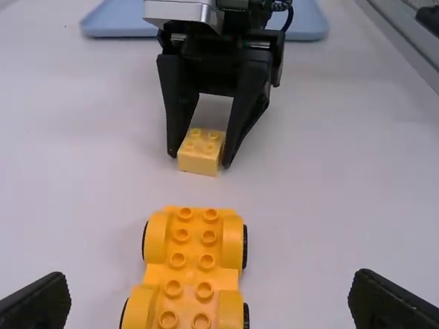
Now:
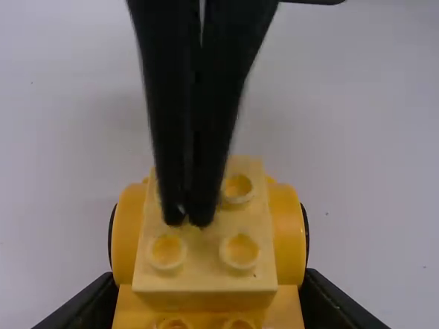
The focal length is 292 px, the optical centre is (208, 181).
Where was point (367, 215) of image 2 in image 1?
[298, 231]
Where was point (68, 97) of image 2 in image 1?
[123, 144]
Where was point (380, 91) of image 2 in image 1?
[329, 152]
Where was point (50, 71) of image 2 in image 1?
[112, 124]
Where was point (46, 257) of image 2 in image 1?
[109, 238]
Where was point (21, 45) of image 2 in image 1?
[94, 105]
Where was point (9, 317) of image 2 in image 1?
[90, 266]
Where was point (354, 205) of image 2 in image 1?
[291, 224]
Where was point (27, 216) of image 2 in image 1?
[99, 215]
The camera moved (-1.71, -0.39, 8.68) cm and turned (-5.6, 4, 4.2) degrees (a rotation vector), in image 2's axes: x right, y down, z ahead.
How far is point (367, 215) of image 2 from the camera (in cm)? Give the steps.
In image 1: (298, 231)
Lens distortion: small
Corrected for the turn = (298, 231) rotated by (5.6, -4, -4.2) degrees = (278, 196)
Parallax in x = 278 − 367 = -89 px
Pixels from centre = 278 − 208 = 70 px
Depth = (focal length × move right − pixels from centre × move ahead) ÷ parallax = (292 × (-1.71) − 70 × 8.68) ÷ (-89) = (-499.32 − 607.6) ÷ (-89) = -1106.92 ÷ (-89) = 12.4 cm
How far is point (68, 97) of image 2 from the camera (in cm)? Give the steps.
In image 1: (123, 144)
Lens distortion: small
Corrected for the turn = (123, 144) rotated by (5.6, -4, -4.2) degrees = (95, 121)
Parallax in x = 95 − 68 = 27 px
Pixels from centre = 95 − 208 = -113 px
Depth = (focal length × move right − pixels from centre × move ahead) ÷ parallax = (292 × (-1.71) − (-113) × 8.68) ÷ 27 = (-499.32 − (-980.84)) ÷ 27 = 481.52 ÷ 27 = 17.8 cm
